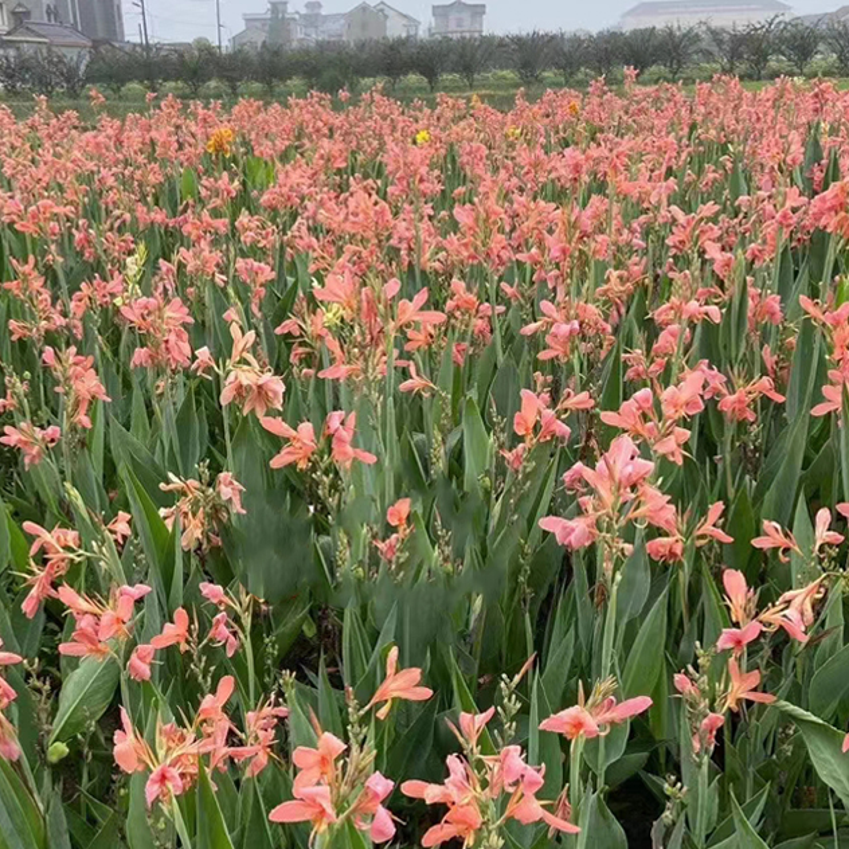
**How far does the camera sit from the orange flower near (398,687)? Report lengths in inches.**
Around 95.8 in.

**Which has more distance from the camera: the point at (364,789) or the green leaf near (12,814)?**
The green leaf near (12,814) is deeper.

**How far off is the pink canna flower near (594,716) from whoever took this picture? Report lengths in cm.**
About 242.7 cm.

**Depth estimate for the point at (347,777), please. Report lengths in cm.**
I'd estimate 214.9 cm.

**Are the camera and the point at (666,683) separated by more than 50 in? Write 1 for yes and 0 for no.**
1

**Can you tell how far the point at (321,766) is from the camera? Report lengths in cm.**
The point at (321,766) sits about 213.8 cm away.

